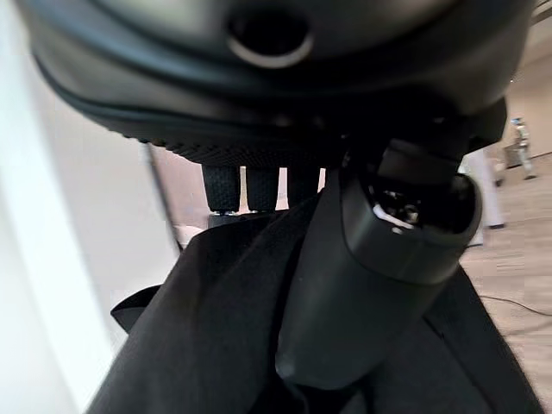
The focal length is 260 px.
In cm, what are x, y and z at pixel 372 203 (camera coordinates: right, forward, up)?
(1.9, 5.9, 0.3)

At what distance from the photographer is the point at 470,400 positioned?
0.07 meters

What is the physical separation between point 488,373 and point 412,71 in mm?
91

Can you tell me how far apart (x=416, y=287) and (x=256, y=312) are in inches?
1.99

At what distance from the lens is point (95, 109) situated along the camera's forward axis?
0.204 ft

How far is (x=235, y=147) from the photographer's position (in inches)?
2.92

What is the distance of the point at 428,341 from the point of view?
0.275ft

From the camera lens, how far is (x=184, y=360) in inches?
3.10

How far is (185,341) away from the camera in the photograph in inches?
3.21

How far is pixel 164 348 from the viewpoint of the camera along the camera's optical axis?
8.1 centimetres

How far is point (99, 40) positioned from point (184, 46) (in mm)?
17

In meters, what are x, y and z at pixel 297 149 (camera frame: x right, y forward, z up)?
(0.003, 0.070, 0.018)

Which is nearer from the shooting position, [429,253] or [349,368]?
[429,253]

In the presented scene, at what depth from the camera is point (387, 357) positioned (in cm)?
8.3

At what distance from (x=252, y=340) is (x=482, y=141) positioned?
8.9 cm

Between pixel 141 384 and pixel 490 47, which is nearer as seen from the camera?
pixel 490 47

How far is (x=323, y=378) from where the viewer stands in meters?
0.08

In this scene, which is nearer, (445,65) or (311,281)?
(445,65)

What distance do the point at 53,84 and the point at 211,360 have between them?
0.273 feet

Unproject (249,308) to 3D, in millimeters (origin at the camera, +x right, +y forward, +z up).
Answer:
(-13, 88, -31)
